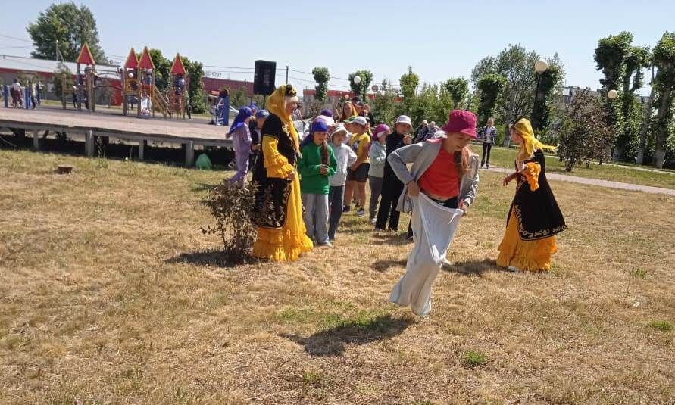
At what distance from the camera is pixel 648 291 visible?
19.8 feet

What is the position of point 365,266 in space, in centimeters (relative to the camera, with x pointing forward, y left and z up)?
(611, -34, -78)

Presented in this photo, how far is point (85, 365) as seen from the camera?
11.2 feet

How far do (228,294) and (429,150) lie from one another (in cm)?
232

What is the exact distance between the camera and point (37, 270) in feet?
16.5

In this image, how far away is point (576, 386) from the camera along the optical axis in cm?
363

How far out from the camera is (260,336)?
158 inches

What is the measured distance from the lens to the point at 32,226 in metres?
6.48

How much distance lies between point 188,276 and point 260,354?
1748mm

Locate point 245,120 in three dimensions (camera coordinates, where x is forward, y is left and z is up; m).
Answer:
(8.84, 1.62, 1.43)

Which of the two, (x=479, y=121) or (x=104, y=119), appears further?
(x=479, y=121)

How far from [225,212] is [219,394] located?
8.80ft

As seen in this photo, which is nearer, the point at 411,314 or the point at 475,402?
the point at 475,402

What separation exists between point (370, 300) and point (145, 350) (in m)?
2.20

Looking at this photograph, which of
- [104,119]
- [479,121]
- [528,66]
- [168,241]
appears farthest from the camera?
[528,66]

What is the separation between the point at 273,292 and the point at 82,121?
12361 mm

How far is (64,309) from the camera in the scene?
425 centimetres

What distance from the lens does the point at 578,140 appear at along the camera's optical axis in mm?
19141

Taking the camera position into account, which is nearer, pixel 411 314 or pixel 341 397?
pixel 341 397

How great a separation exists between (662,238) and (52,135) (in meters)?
15.4

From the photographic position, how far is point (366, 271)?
5.94 metres

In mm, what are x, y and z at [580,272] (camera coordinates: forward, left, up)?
(6621, -3184, -913)

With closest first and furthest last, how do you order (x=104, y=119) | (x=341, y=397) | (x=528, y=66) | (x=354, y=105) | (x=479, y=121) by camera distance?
(x=341, y=397), (x=354, y=105), (x=104, y=119), (x=479, y=121), (x=528, y=66)
